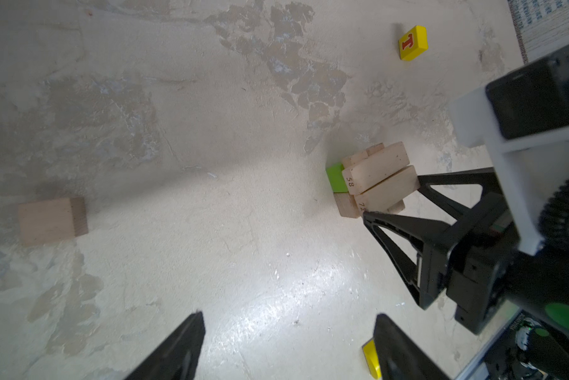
How deep is the green brick at (335, 178) relative to the fingertips, in the gripper's pointing direction?

Around 0.16 m forward.

How far off is the tower at (372, 178) from the hand's fingertips?

Roughly 0.15 m.

Tell me the sideways offset of the green brick at (335, 178) relative to the end effector.

Roughly 0.06 m to the right.

How far is the tan cube at (52, 220) from my fingertips?

approx 0.18 m

